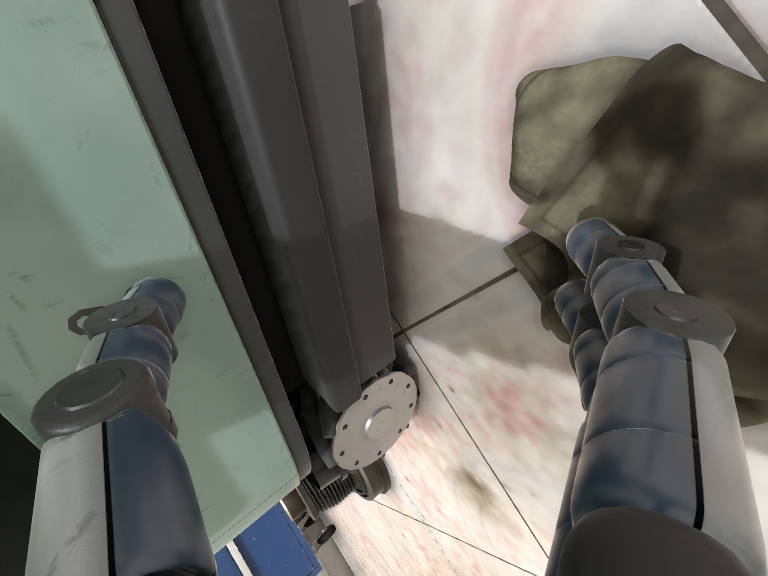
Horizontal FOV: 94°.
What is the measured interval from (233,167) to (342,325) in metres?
0.126

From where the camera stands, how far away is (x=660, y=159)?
12.2 cm

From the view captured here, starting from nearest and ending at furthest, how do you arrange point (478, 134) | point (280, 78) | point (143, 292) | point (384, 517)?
point (143, 292) → point (280, 78) → point (478, 134) → point (384, 517)

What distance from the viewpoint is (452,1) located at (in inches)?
7.39

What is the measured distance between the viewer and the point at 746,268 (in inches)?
4.12

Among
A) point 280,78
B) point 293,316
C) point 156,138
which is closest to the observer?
point 156,138

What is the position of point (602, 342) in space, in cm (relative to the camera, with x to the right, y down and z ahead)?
(6.0, 1.5, 9.9)

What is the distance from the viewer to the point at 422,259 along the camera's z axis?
30.0 centimetres

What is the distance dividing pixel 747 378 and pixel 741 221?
4.6 centimetres

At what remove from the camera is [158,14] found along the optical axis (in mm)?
173

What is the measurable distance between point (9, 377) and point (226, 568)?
1.538 meters

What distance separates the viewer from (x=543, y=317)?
20.4 cm

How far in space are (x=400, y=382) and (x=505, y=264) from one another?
18.4 cm

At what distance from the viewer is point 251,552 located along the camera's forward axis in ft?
4.354

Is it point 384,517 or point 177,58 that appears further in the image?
point 384,517

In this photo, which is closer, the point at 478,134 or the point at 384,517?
the point at 478,134

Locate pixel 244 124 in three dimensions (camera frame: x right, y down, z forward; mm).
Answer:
(-70, -82, 182)

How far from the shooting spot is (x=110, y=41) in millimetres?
136

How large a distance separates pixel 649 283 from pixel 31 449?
329mm

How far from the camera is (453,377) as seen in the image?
1.126 ft

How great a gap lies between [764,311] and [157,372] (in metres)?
0.161

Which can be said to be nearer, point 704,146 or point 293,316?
point 704,146

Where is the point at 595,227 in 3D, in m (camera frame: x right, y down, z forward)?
(0.066, -0.019, 0.112)
